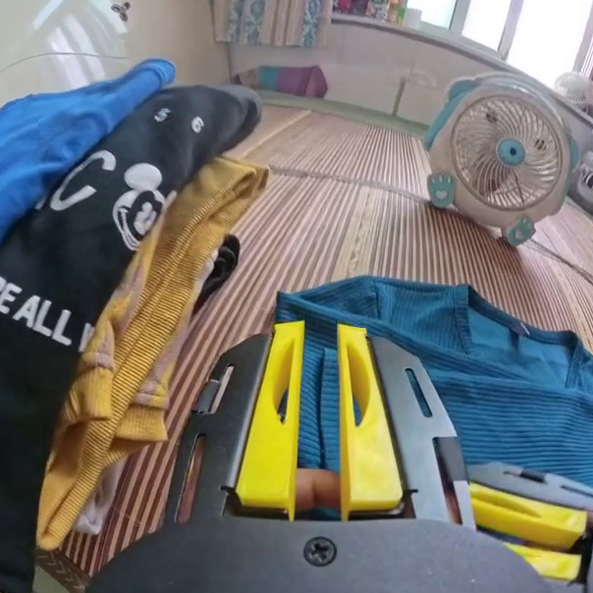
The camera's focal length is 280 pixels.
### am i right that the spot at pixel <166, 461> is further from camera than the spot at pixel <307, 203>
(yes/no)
no

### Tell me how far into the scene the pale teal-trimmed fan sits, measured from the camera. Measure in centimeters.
42.4cm

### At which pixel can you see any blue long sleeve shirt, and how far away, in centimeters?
<517, 395>, 24.6cm

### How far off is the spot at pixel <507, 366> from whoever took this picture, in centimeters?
28.3cm

